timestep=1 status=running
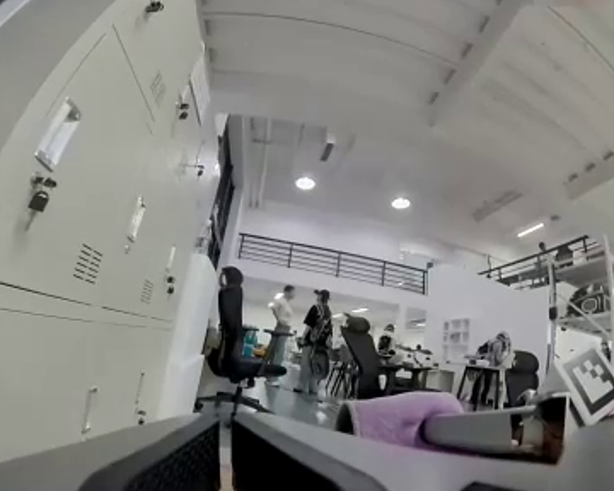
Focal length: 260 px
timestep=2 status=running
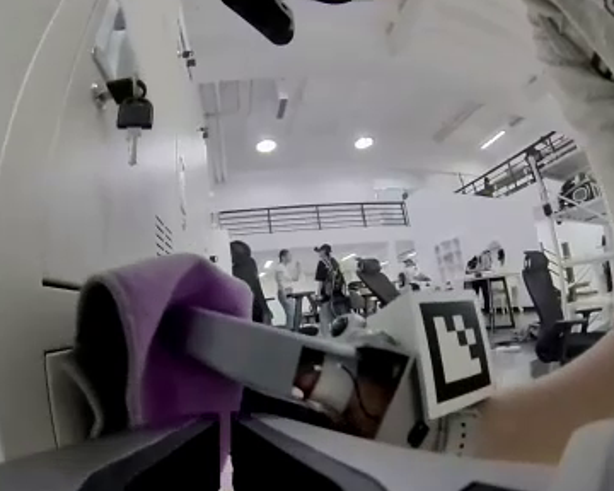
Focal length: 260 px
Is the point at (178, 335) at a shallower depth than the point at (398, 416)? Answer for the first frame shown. No
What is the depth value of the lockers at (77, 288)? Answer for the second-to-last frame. It's 321 mm away.
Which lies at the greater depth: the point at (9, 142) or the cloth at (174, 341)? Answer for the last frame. I'd go with the cloth at (174, 341).
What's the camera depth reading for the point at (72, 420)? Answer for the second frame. I'd estimate 69 mm.
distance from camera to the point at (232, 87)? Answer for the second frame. It's roughly 4609 mm from the lens.
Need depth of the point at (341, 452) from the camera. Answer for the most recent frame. Its depth is about 66 mm.
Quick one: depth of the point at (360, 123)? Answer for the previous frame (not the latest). It's 2101 mm away.
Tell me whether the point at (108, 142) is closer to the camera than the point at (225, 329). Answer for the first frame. Yes
